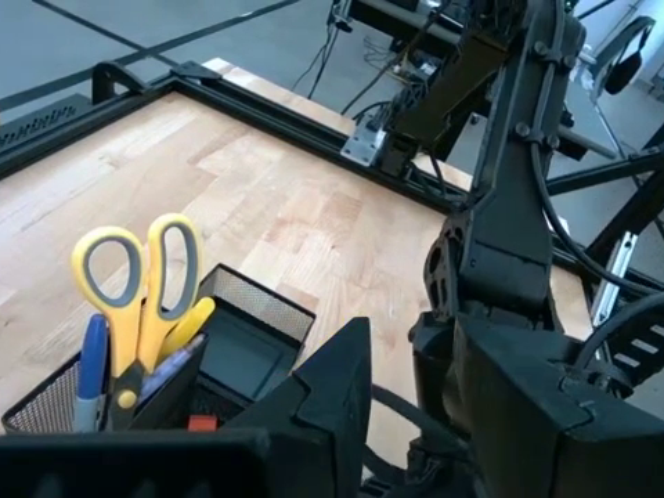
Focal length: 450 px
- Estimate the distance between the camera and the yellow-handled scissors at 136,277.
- 27.1 centimetres
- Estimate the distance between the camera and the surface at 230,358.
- 40.7 centimetres
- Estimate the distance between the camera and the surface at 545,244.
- 27.6 centimetres
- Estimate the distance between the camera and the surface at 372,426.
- 39.8 centimetres
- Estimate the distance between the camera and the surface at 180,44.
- 278.6 centimetres
